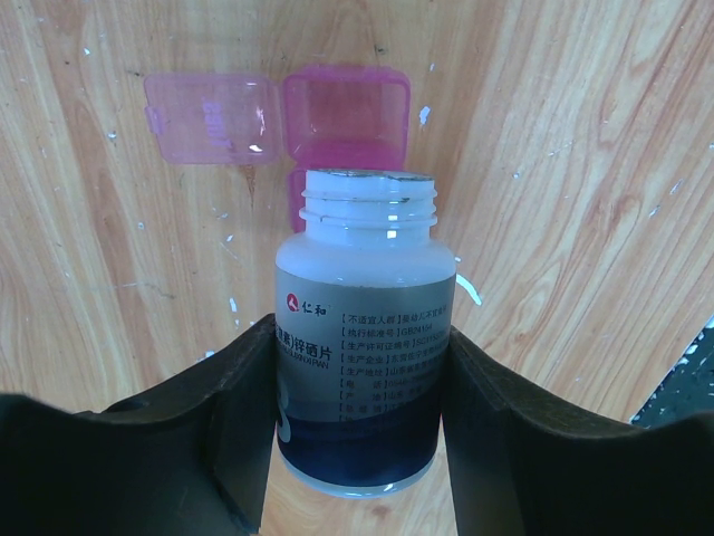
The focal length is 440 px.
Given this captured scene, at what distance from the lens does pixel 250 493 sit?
4.09 inches

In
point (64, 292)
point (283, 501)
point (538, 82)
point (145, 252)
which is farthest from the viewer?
point (283, 501)

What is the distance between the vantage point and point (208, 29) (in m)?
0.142

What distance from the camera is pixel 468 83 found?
0.469ft

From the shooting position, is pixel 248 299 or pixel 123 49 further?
pixel 248 299

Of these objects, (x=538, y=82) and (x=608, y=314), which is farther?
(x=608, y=314)

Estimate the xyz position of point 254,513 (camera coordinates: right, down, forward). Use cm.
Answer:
(-2.8, 6.1, 10.9)

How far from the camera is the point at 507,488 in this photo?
7.4cm

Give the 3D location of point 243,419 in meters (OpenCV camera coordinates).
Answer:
(-0.026, 0.032, 0.096)

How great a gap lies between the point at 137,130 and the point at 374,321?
0.127 metres

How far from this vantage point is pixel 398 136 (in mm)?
152

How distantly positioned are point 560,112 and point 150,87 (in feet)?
0.431

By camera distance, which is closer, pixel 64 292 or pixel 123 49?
pixel 123 49

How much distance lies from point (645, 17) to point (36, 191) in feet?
0.774

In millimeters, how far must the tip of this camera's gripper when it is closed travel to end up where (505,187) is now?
75

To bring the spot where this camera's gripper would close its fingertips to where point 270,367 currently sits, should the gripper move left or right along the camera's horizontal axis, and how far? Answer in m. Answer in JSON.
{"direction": "left", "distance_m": 0.025}

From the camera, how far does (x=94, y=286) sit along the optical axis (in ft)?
0.704

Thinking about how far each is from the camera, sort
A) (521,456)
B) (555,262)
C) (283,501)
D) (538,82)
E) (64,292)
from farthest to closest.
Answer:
(283,501) → (64,292) → (555,262) → (538,82) → (521,456)

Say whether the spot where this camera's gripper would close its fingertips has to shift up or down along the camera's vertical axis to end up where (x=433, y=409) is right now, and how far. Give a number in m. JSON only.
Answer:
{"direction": "down", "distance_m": 0.019}

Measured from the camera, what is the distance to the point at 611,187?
15.7 cm

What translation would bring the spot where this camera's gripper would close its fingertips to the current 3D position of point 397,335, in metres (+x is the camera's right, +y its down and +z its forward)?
(0.009, -0.003, -0.045)

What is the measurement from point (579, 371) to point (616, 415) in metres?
0.041

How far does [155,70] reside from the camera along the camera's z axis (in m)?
0.152

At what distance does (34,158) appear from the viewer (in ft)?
0.581

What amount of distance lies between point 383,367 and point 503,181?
9.2 centimetres

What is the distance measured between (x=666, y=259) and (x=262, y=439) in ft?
0.542

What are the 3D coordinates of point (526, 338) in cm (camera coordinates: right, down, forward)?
(7.6, 3.1, 20.3)
